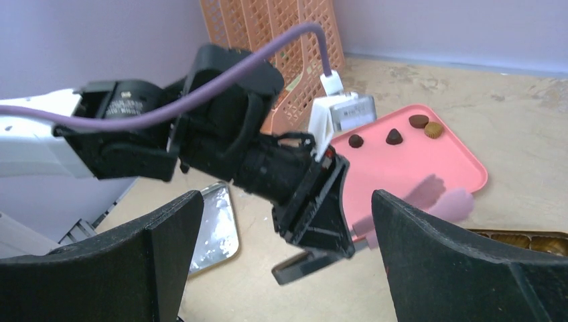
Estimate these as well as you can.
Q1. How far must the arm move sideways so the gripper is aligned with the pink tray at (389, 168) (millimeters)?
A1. right 186 mm

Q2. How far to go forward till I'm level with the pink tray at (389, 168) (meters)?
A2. about 0.250 m

